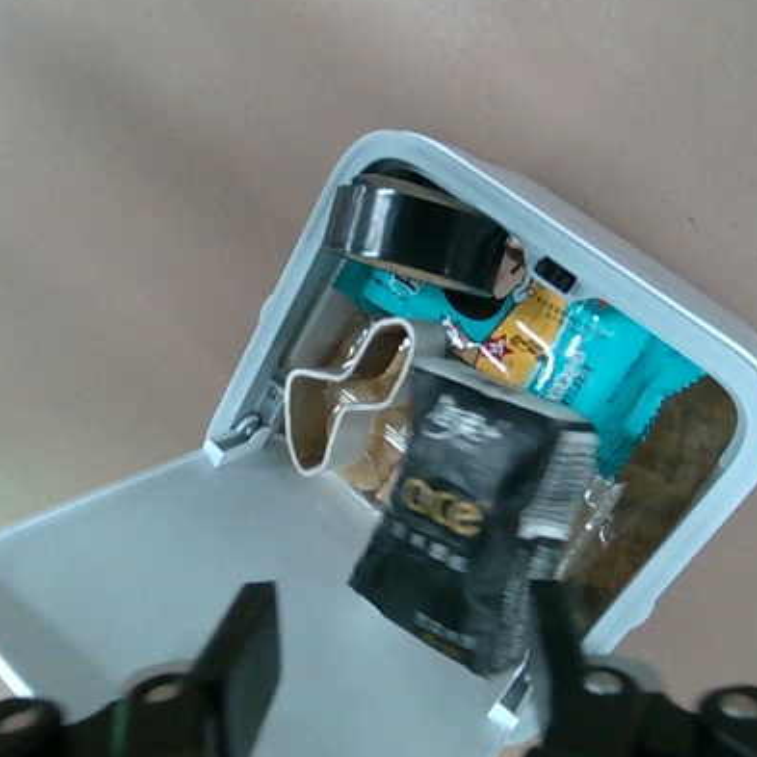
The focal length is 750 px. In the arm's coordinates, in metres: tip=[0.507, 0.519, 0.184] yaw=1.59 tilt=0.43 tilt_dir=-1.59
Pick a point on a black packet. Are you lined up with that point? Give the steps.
Black packet: pixel (497, 467)
Spot straight below the gripper: (466, 556)
Gap right in the picture ≈ 0.009 m
Gap up in the picture ≈ 0.026 m
Picture right, in the arm's axes = (cos(yaw), sin(yaw)) = (cos(1.59), sin(1.59)) = (-0.019, 1.000)
Picture up, in the arm's axes = (-sin(yaw), cos(yaw)) = (-1.000, -0.019)
Move = gap right × picture right + gap up × picture up = 0.009 × (-0.019, 1.000) + 0.026 × (-1.000, -0.019) = (-0.026, 0.009) m
Goal = tip + move = (0.507, 0.519) + (-0.026, 0.009) = (0.481, 0.528) m
Distance to move = √((-0.026)² + 0.009²) = 0.028 m
Lined up (within 0.02 m)? 0.028 ≥ 0.02, so no
